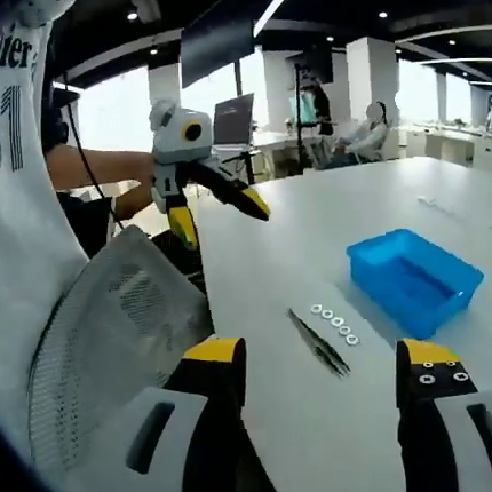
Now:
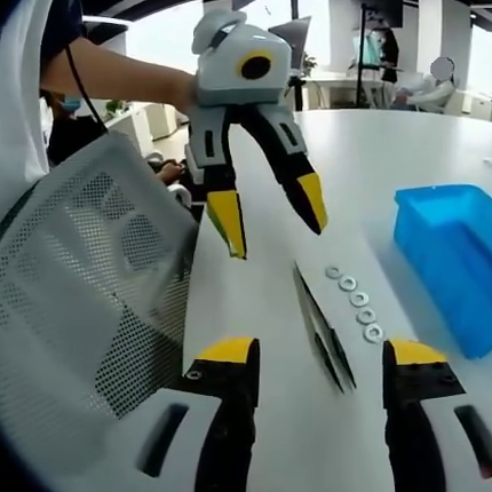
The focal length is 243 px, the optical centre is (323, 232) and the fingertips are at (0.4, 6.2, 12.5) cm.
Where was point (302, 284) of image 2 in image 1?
[299, 321]
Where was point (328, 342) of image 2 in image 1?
[325, 350]
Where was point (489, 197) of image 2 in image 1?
[417, 235]
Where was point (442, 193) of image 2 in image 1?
[380, 241]
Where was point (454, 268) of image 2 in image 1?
[395, 290]
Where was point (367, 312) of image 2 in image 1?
[344, 328]
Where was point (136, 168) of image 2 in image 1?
[155, 255]
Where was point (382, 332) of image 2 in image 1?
[357, 338]
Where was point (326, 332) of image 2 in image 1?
[322, 345]
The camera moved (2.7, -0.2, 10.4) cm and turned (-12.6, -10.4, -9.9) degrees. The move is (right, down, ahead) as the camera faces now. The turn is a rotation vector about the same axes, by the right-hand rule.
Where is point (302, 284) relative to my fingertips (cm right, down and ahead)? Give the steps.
Match in image 1: (299, 321)
Lens distortion: too large to triangulate
Depth by eye ≈ 20.8 cm
Right of the camera = (x - centre x) · depth / focal length = (302 - 323) · 20.8 / 243 = -1.8 cm
Down from the camera = (y - centre y) · depth / focal length = (284 - 232) · 20.8 / 243 = 4.5 cm
From the fingertips = (right, down, depth) - fingertips = (-1.8, 4.5, 20.8) - (0.4, 6.2, 12.5) = (-2.2, -1.7, 8.3) cm
Would closing now pinch that exact spot? no
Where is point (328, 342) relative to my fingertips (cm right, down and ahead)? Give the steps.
Match in image 1: (325, 350)
Lens distortion: too large to triangulate
Depth by eye ≈ 16.6 cm
Right of the camera ≈ 0.4 cm
Down from the camera ≈ 8.1 cm
From the fingertips = (right, down, depth) - fingertips = (0.4, 8.1, 16.6) - (0.4, 6.2, 12.5) = (0.0, 1.9, 4.1) cm
Would closing now pinch that exact spot? no
